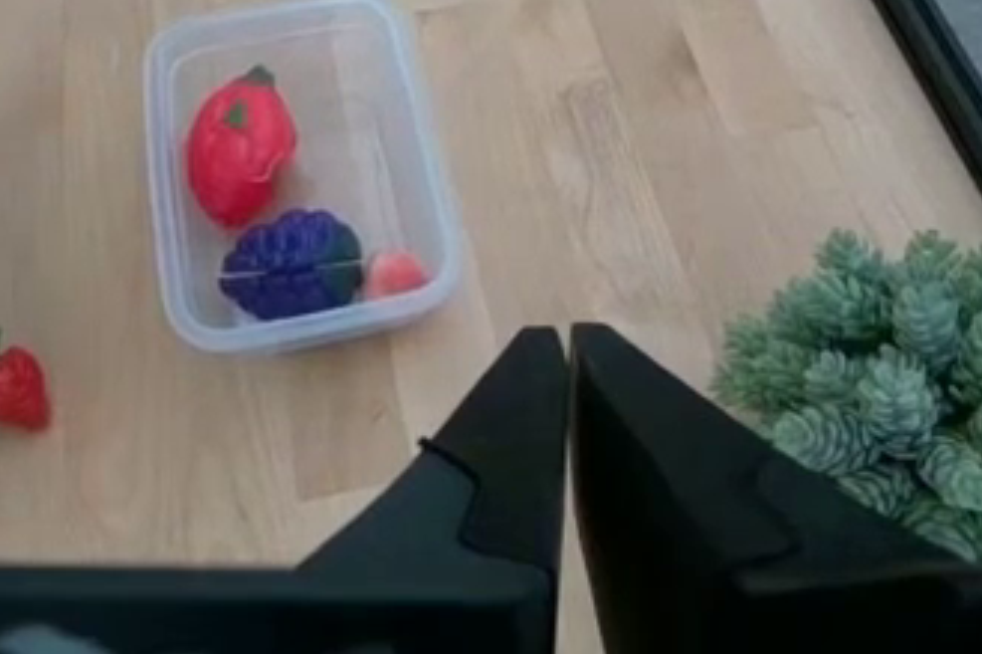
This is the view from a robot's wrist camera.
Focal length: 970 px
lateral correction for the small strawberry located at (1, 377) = left
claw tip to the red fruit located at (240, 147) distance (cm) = 33.9
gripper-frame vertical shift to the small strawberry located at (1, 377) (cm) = down 14.9
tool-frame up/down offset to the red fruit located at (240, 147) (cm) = down 7.3
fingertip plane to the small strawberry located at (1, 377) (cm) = 24.4
